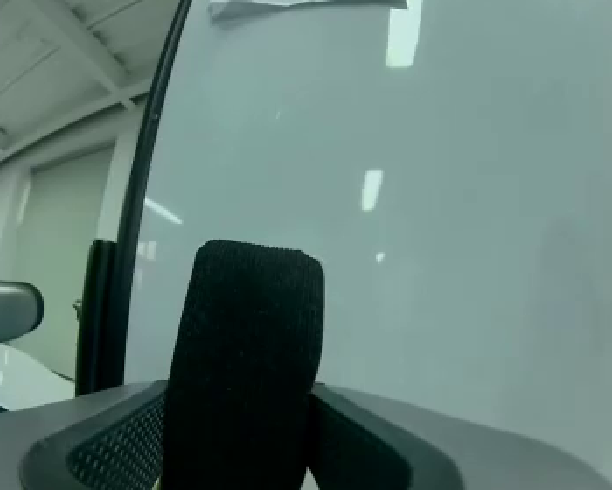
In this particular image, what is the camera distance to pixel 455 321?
0.135 m

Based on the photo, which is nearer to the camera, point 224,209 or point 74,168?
point 224,209

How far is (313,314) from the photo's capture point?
100mm

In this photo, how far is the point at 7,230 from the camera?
1.718 metres

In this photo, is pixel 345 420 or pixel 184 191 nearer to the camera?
pixel 345 420

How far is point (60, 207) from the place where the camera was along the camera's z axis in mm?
1815

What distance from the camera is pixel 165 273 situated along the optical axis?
0.156 metres

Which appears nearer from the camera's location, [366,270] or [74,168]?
[366,270]

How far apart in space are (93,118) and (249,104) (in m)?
2.649

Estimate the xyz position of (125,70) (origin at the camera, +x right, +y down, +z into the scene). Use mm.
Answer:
(-1326, -1399, 1528)

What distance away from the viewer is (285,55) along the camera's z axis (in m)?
0.194

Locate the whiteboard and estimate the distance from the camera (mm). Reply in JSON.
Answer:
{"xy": [467, 202], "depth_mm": 150}

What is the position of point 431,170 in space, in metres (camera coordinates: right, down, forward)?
(0.076, -0.044, 0.157)

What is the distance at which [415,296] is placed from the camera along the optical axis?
14.0 cm

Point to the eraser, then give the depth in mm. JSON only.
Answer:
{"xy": [240, 394], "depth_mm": 83}

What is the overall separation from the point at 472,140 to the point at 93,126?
8.844 ft

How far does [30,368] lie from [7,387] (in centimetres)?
33.9

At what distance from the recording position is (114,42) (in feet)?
4.278

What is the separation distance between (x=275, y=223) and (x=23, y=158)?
11.816 feet
